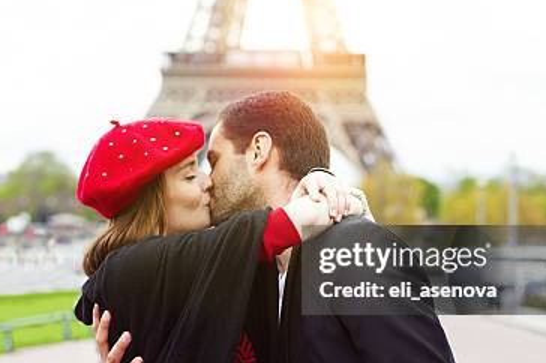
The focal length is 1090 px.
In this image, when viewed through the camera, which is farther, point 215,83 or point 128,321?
point 215,83

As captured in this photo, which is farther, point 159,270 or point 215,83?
point 215,83

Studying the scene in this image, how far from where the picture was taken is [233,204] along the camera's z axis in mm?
2613

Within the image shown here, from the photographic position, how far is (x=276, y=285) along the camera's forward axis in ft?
8.25

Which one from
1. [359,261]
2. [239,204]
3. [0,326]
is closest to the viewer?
[359,261]

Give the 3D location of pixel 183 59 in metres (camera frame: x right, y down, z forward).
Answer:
(-3.18, -4.35, 38.65)

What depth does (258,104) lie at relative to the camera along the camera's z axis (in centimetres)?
252

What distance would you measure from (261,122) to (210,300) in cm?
49

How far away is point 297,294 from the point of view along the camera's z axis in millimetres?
2298

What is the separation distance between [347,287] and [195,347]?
1.15 ft

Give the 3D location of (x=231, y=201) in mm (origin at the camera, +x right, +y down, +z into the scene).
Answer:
(-99, 49, 2616)

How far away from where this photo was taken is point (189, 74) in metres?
38.4

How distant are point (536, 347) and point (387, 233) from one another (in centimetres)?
1786

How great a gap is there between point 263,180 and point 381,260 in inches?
19.0

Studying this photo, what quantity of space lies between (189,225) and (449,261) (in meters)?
0.60

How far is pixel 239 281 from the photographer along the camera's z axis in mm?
2236

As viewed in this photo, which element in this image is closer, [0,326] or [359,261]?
[359,261]

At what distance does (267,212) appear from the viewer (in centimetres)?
229

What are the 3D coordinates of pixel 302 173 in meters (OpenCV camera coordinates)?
(0.07, -0.02, 2.54)

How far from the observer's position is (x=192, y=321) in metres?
2.24

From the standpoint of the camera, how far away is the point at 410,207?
4794 centimetres

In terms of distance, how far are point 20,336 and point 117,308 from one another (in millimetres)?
16416

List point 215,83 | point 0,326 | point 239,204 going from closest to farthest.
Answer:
1. point 239,204
2. point 0,326
3. point 215,83
